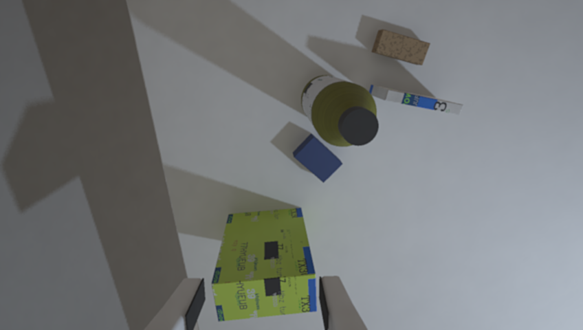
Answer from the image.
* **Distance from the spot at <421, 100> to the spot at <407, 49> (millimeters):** 70
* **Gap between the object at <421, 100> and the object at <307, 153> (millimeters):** 87
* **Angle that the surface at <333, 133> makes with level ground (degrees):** 61
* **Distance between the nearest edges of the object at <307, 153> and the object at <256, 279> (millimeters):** 55
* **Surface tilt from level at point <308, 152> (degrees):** 0
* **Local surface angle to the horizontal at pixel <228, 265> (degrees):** 90
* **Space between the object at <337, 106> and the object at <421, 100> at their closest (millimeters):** 27
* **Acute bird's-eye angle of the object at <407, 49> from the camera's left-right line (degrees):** 14
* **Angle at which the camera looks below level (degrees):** 70
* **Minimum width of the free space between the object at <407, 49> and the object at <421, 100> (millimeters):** 34
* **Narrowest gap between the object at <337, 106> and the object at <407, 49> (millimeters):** 50
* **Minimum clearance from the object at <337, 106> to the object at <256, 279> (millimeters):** 128
